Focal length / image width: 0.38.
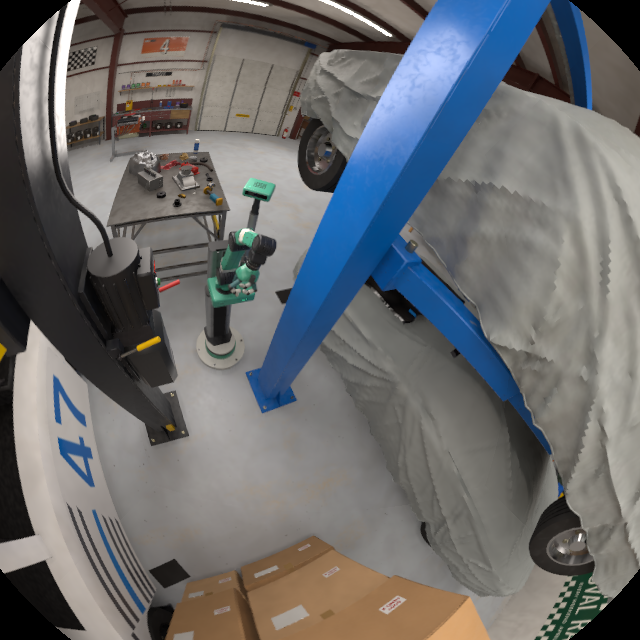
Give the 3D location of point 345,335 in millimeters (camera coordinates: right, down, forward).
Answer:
(208, 127, 1987)

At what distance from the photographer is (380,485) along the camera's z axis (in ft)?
6.418

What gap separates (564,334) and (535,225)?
0.350 metres

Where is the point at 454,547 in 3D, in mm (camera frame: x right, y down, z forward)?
(1145, 1937, 1197)

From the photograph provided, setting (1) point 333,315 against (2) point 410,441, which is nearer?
(1) point 333,315

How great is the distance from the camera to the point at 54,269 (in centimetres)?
29.2

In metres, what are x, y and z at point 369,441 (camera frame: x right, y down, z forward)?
(0.496, 1.217, 2.207)

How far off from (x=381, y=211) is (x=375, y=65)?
0.986 meters

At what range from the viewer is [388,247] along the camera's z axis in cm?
87.2

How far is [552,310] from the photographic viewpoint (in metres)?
0.506

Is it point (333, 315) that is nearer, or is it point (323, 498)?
point (333, 315)

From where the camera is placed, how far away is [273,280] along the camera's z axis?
2.973 metres

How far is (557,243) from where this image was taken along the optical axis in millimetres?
438

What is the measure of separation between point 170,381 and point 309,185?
1.521m

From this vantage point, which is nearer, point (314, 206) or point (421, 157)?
point (421, 157)

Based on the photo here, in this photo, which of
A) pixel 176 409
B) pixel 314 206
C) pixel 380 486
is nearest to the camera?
pixel 176 409

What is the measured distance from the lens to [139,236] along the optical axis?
257.9 centimetres

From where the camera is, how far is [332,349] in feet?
6.968

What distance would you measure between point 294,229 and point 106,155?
570.7cm

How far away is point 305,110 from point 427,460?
269.5 centimetres

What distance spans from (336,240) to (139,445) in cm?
210.8

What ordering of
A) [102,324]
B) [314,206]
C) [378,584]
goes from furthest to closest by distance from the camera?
[314,206]
[378,584]
[102,324]

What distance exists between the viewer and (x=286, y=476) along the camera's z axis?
1.765 m
